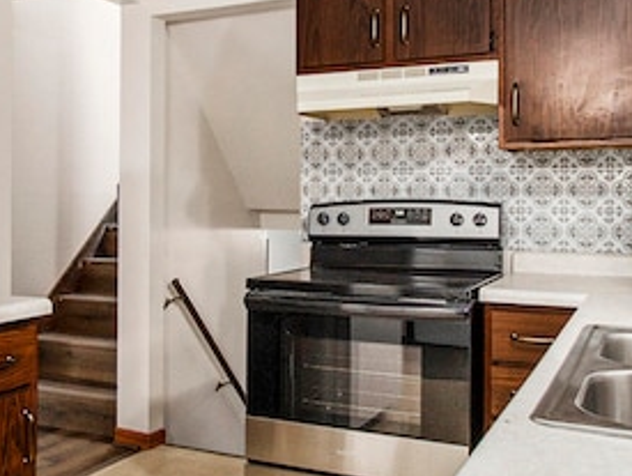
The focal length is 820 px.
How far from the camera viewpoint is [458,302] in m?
2.58

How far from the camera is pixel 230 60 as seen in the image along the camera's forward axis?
3.96m

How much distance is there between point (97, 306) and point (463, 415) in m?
2.73

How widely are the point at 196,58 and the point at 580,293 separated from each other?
2.28m

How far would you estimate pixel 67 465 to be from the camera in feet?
12.2

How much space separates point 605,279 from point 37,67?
3.42m

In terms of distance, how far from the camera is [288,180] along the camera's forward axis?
4.10 m

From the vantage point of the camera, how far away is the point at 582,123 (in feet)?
9.34

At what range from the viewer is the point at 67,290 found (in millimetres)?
4989

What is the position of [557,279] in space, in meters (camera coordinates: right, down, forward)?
(0.85, 0.14, 3.00)

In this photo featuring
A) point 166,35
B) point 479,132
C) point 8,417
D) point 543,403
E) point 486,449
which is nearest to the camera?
point 486,449

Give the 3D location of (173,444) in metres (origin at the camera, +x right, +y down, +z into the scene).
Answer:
(-0.71, 1.02, 4.06)

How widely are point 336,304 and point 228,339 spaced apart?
59.9 inches

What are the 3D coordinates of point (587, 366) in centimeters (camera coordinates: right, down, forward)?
(47, 22, 148)

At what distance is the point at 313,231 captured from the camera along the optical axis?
3.42m

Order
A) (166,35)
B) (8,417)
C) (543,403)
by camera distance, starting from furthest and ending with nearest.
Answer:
(166,35)
(8,417)
(543,403)

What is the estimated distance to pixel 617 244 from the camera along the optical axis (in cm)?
309

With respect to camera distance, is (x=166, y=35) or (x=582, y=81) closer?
(x=582, y=81)

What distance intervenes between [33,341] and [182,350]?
6.20 feet

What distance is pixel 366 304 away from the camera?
2.68 metres

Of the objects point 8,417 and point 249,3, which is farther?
point 249,3

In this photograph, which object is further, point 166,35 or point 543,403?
point 166,35

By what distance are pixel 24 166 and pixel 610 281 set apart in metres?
3.46
